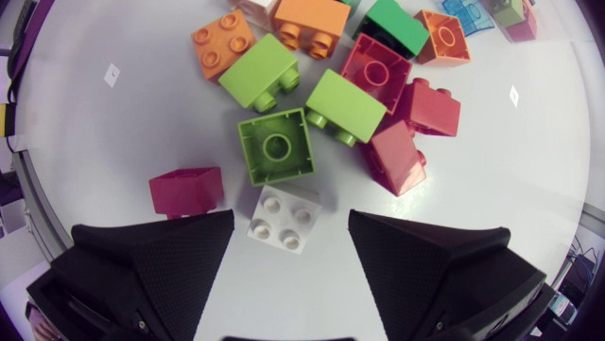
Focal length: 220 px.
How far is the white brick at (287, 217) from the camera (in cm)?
11.4
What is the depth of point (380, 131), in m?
0.089
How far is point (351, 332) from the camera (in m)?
0.143
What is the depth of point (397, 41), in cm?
8.4
